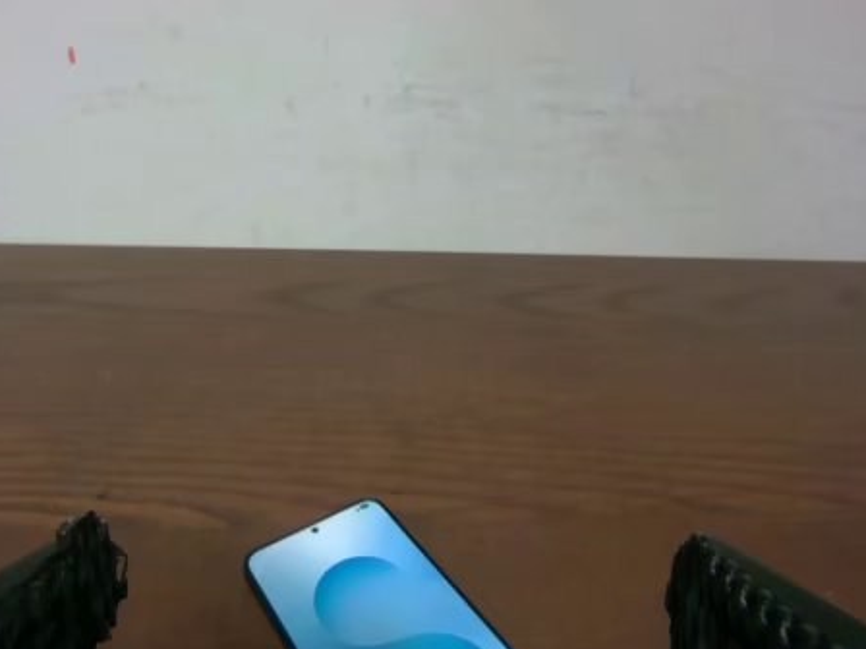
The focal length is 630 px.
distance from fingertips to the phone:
7.4in
